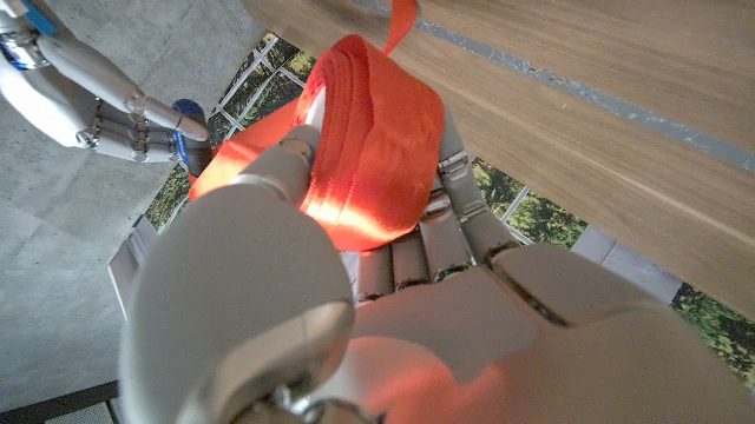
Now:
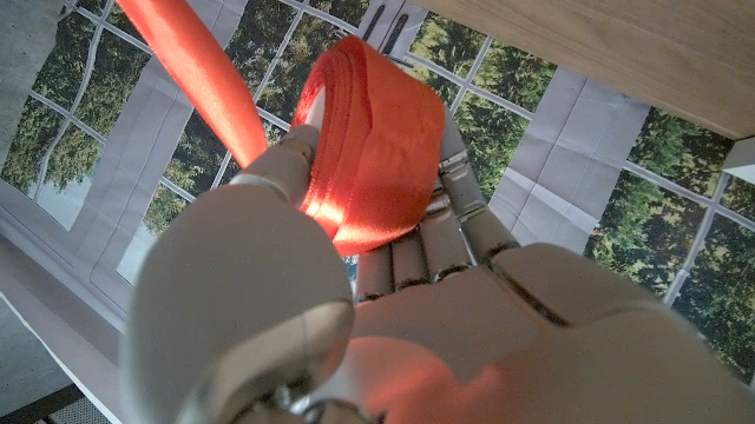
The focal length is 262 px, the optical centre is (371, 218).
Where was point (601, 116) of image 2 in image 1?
[629, 278]
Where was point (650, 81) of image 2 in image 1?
[676, 264]
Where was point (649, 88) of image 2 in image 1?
[676, 268]
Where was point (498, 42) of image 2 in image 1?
[534, 193]
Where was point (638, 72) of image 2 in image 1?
[663, 253]
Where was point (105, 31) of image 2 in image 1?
[237, 129]
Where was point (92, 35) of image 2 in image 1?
[228, 131]
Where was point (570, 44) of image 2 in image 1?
[596, 215]
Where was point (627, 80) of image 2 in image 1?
[653, 255]
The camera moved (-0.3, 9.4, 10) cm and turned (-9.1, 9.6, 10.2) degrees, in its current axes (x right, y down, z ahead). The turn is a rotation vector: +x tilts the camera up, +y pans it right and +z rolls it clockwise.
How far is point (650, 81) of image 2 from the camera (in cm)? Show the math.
Match in image 1: (676, 264)
Lens distortion: small, but non-square pixels can throw off triangulation
Depth by eye ≈ 36.6 cm
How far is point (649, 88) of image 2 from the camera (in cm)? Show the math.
Match in image 1: (676, 268)
Lens distortion: small, but non-square pixels can throw off triangulation
Depth by eye ≈ 37.7 cm
